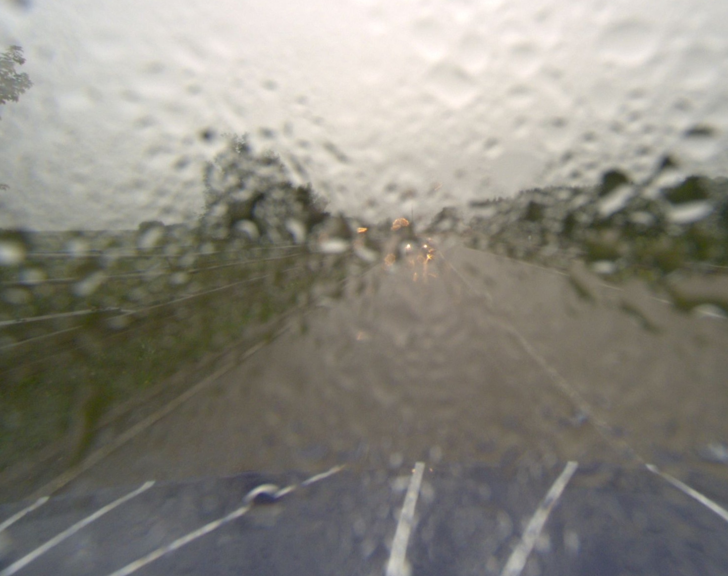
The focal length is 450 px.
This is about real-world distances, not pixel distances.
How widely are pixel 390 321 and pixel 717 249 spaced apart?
17771 mm

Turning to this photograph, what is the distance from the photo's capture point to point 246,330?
311 inches

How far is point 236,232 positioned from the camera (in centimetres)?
2567

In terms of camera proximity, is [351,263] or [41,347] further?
[351,263]

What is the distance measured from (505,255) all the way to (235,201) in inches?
678

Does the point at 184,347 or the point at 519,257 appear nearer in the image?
the point at 184,347

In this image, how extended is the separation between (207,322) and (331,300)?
4.35 metres

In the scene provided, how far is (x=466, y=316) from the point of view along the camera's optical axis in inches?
352

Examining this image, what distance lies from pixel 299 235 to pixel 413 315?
27368mm

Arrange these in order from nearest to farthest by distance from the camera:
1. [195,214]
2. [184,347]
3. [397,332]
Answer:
1. [184,347]
2. [397,332]
3. [195,214]

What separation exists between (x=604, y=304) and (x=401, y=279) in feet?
26.5

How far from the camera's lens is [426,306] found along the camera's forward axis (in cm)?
1040

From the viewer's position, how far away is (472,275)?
670 inches

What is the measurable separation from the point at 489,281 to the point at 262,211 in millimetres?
15083

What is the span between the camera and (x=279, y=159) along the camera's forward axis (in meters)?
26.5

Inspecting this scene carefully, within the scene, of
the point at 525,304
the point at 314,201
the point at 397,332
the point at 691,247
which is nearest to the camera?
the point at 397,332

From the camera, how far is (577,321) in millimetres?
7853

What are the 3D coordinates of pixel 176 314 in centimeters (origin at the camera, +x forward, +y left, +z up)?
(637, 240, -32)

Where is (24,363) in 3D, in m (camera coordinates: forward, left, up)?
(4.21, 2.75, -0.59)

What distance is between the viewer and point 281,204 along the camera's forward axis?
86.8 ft

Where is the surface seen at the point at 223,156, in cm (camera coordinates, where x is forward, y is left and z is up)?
(2569, 766, 741)

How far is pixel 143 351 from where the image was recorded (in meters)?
5.74

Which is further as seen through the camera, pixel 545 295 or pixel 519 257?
pixel 519 257
